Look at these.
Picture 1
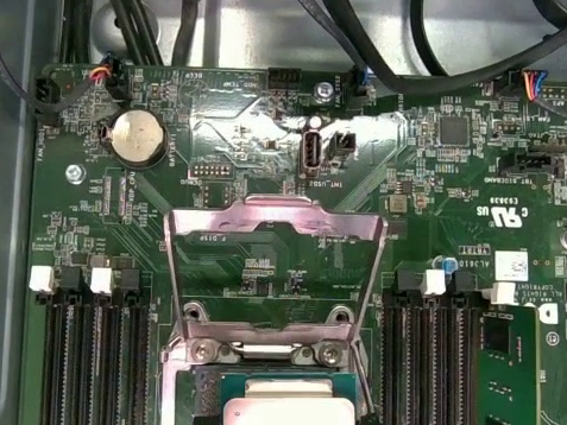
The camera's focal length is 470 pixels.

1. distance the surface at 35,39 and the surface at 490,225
Roughly 19.0cm.
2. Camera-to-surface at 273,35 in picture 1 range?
Somewhere near 20.6cm.
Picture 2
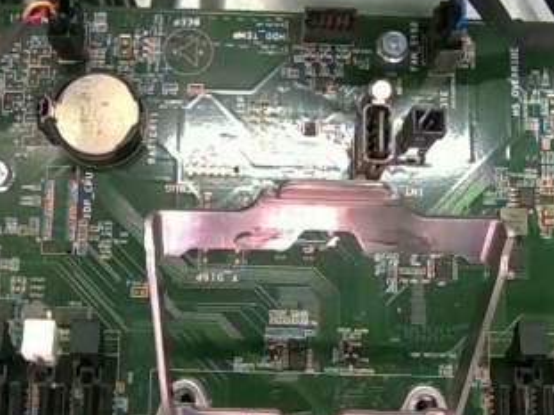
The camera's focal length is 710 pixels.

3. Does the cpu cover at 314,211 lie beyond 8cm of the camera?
Yes.
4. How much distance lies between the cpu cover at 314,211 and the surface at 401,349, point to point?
~6.1cm
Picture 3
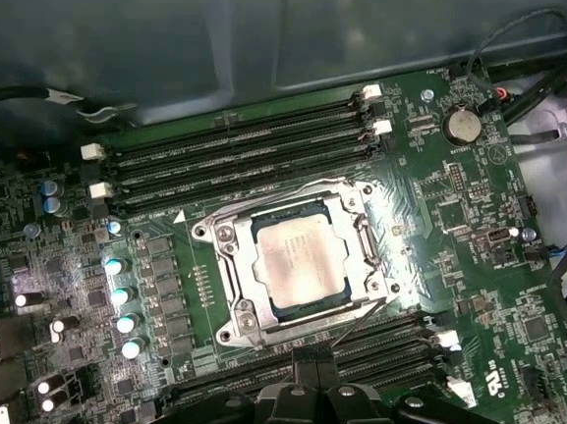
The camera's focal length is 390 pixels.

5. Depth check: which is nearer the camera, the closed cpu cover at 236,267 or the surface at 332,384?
The closer one is the surface at 332,384.
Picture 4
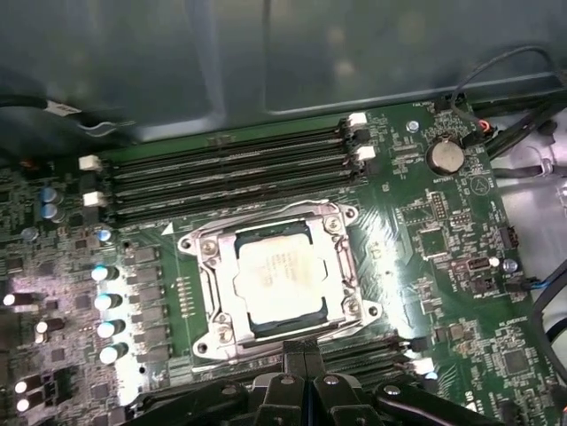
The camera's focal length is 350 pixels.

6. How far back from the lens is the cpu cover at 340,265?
I'd say 19.3cm.
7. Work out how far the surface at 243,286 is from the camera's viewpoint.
The depth is 18.5cm.
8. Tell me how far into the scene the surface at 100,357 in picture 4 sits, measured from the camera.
About 17.2cm from the camera.
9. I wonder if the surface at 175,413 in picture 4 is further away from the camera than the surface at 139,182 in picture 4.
No.
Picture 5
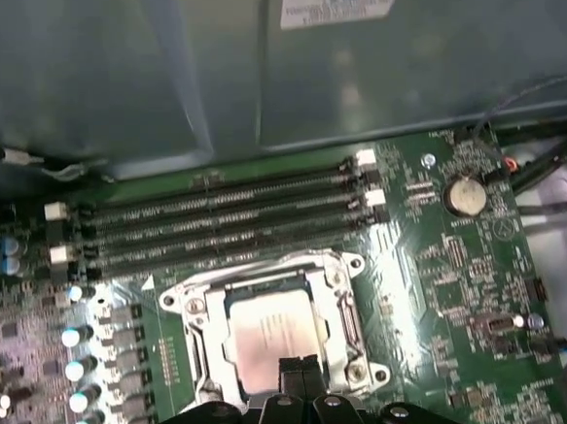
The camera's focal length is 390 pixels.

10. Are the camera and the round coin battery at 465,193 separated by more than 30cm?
No.
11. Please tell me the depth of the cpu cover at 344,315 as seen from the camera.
18.6cm, roughly.
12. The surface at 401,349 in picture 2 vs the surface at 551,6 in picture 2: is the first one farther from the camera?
No.
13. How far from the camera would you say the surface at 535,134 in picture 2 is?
About 17.8cm from the camera.
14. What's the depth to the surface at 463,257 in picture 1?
The surface at 463,257 in picture 1 sits about 18.4cm away.
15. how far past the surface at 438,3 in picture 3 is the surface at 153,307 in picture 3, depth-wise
Close to 3.1cm.
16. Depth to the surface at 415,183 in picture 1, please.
About 18.7cm from the camera.
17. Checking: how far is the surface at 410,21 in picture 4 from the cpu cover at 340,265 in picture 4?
About 12.0cm apart.
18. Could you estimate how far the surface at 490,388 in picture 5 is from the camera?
The camera is 19.2cm from the surface at 490,388 in picture 5.
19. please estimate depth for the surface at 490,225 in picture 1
About 18.7cm from the camera.
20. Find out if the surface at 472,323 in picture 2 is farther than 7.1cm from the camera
Yes.
